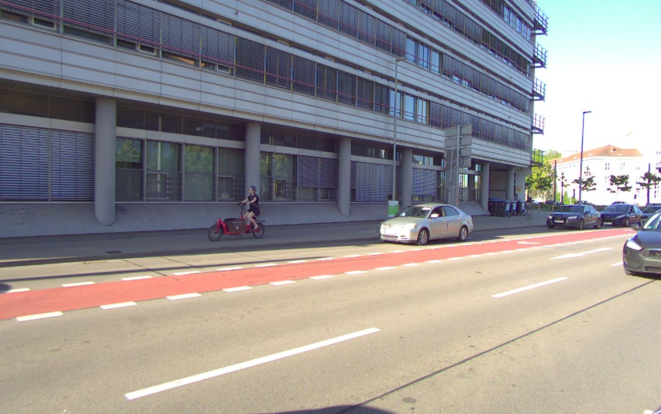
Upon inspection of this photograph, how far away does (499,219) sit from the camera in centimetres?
2999

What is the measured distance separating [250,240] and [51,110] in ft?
23.9

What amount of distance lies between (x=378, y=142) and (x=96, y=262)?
18.2 meters

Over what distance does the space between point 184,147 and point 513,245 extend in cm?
1239

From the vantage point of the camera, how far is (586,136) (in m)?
37.1

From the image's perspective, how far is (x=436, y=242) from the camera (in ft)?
53.4

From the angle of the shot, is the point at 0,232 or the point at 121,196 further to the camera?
the point at 121,196

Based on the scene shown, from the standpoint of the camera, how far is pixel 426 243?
1594cm

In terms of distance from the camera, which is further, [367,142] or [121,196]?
[367,142]

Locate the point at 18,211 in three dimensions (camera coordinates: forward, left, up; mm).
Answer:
(12230, 8965, -130)

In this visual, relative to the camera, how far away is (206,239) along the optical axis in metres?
14.2

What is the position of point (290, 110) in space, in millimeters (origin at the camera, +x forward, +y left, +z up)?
(18651, 1733, 3957)

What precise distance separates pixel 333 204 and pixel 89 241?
12359mm

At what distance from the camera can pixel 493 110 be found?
3468 cm

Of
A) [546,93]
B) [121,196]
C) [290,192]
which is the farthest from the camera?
[546,93]

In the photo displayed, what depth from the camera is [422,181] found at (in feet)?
96.4

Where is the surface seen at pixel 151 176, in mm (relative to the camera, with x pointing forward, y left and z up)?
(15777, 6547, 1070)

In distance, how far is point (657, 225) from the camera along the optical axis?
10.00 metres

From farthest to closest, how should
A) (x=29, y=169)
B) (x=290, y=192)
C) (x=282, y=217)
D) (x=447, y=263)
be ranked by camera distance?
(x=290, y=192) > (x=282, y=217) > (x=29, y=169) > (x=447, y=263)

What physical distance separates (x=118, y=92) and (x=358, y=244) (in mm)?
9166

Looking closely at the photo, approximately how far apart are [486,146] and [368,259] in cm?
2565

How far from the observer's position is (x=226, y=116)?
17.3 metres

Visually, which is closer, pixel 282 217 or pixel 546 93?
pixel 282 217
